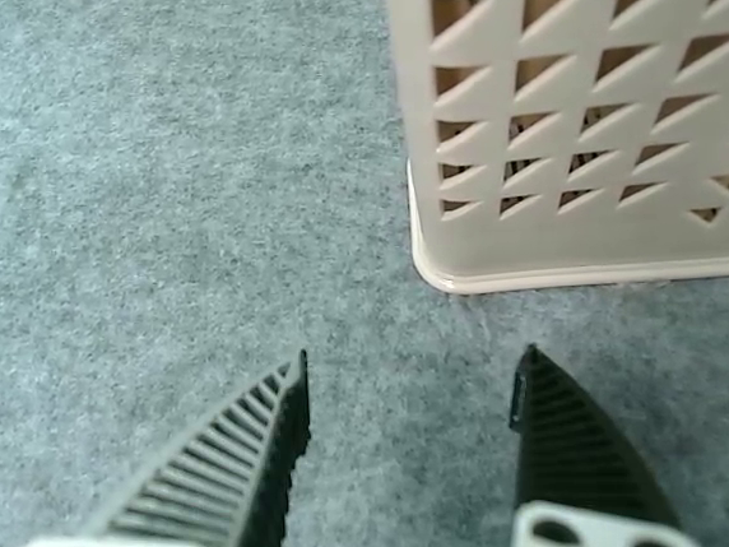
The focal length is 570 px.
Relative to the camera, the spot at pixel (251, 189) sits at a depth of 223 mm.
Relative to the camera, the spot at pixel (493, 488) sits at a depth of 162 mm.
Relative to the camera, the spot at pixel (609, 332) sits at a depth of 176 mm.
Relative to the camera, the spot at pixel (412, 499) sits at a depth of 164 mm.
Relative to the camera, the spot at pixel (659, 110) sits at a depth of 117 mm.
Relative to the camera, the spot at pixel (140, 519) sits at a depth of 82 mm.
